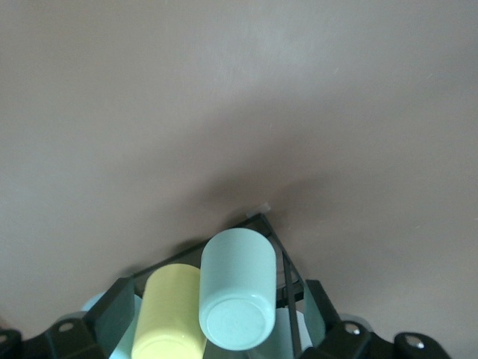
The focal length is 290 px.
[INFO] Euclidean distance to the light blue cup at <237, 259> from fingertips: 2.4 in
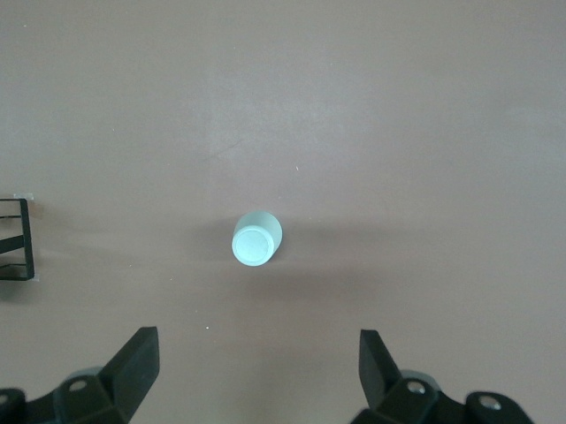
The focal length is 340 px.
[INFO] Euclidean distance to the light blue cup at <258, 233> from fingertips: 11.6 in
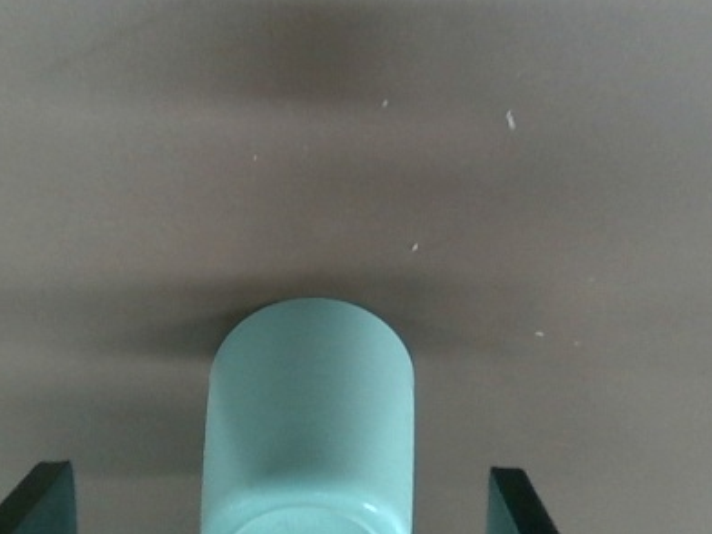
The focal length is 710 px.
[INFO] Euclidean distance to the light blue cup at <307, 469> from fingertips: 0.7 in
